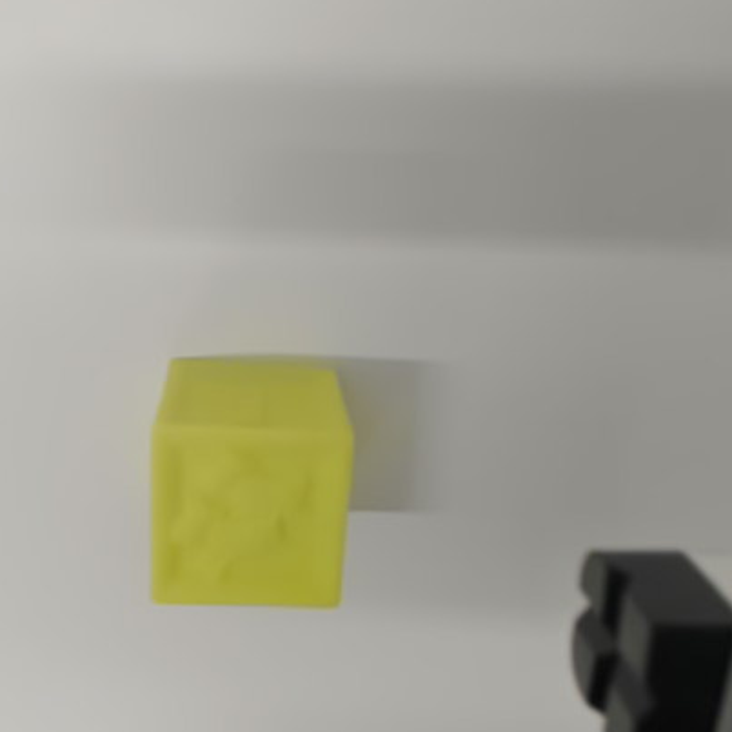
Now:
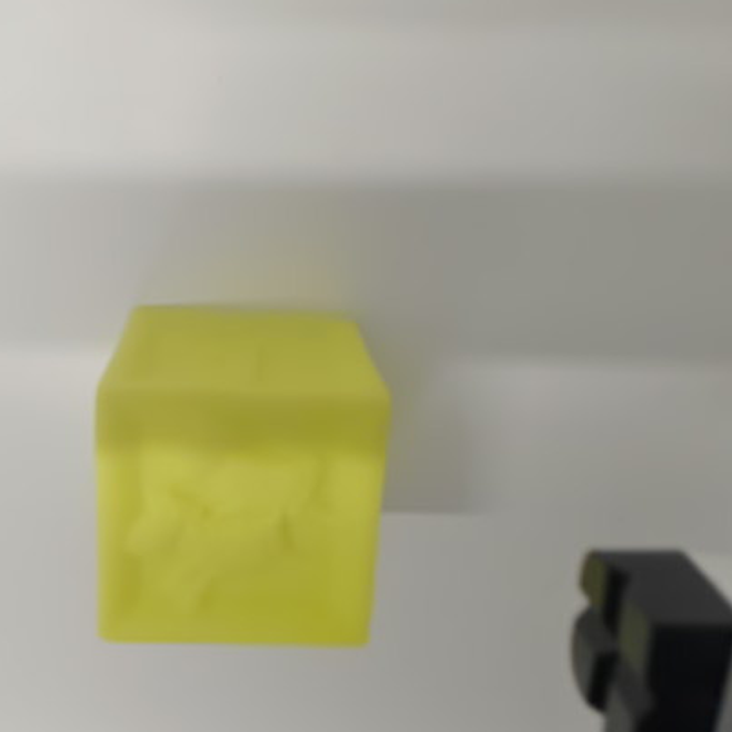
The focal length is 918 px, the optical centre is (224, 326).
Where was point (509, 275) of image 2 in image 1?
[451, 338]
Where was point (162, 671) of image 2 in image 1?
[187, 630]
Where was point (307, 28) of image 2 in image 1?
[303, 160]
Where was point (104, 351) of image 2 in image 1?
[148, 390]
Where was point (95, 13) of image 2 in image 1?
[148, 148]
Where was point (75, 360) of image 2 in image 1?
[127, 396]
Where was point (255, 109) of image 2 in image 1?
[264, 217]
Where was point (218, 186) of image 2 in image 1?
[236, 271]
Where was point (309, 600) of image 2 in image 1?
[297, 576]
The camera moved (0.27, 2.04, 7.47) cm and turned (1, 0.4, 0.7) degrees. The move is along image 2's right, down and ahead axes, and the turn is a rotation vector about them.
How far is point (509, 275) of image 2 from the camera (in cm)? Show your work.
Same point in image 1: (451, 338)
Lens distortion: small
Corrected for the turn = (451, 338) rotated by (-1, -0.4, -0.7) degrees = (445, 351)
Disparity in y = 351 - 275 = 76 px
Pixels from centre = 351 - 326 = 25 px
Depth = (focal length * move down - pixels from centre * move ahead) / disparity = (918 * 2.04 - 25 * 7.47) / 76 = (1872.72 - 186.75) / 76 = 1685.97 / 76 = 22.2 cm
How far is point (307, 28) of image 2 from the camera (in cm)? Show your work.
Same point in image 1: (303, 160)
Lens distortion: small
Corrected for the turn = (303, 160) rotated by (-1, -0.4, -0.7) degrees = (294, 176)
Disparity in y = 176 - 28 = 148 px
Pixels from centre = 176 - 326 = -150 px
Depth = (focal length * move down - pixels from centre * move ahead) / disparity = (918 * 2.04 - (-150) * 7.47) / 148 = (1872.72 - (-1120.5)) / 148 = 2993.22 / 148 = 20.2 cm
